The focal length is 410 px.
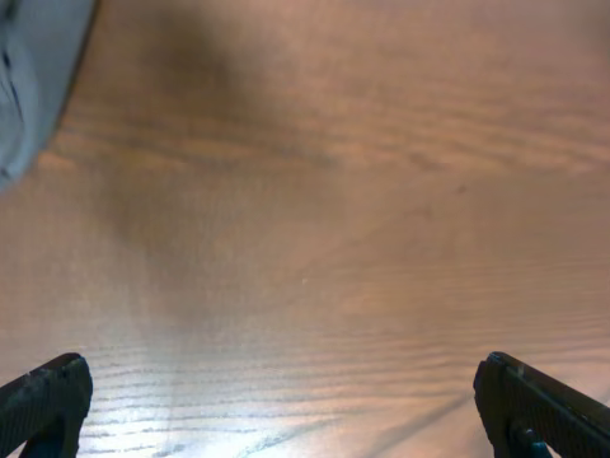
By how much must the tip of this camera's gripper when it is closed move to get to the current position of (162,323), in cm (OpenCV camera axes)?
(-8.7, 2.7, 16.7)

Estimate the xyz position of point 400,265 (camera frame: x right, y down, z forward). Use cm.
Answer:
(7.3, 2.8, 32.0)

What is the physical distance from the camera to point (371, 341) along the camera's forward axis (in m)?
0.306

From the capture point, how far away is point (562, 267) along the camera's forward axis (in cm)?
36.7

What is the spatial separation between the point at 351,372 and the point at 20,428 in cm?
25.4

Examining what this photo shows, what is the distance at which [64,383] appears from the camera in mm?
82

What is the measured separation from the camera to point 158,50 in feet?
0.916

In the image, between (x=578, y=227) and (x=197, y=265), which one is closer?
(x=197, y=265)

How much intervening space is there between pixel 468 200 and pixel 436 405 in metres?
0.163

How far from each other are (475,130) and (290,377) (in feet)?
0.823

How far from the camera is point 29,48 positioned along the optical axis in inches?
8.83

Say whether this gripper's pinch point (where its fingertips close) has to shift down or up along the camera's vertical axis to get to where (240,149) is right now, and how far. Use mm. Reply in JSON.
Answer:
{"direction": "up", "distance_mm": 90}

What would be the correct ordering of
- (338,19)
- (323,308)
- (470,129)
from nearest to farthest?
1. (323,308)
2. (338,19)
3. (470,129)

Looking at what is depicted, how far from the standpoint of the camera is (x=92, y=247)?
0.254 meters

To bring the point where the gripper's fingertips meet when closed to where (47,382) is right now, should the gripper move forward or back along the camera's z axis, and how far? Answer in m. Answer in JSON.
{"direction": "back", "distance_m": 0.019}

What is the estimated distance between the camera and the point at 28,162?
0.233 m

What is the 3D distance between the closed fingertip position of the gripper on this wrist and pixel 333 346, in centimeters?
20.9

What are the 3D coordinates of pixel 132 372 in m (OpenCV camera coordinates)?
(-0.109, 0.090, 0.254)

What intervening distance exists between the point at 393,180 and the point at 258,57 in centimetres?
13.7

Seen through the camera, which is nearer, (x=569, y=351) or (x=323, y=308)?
(x=323, y=308)

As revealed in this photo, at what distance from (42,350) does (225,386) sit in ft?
0.374

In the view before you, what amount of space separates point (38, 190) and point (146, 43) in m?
0.121

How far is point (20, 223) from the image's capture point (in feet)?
0.796

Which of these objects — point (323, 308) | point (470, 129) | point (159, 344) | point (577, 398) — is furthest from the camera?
point (470, 129)

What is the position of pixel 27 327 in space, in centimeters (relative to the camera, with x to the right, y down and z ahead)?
(-16.7, 5.9, 23.8)

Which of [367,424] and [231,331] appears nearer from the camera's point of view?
[231,331]

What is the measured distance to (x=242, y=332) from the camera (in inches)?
10.93
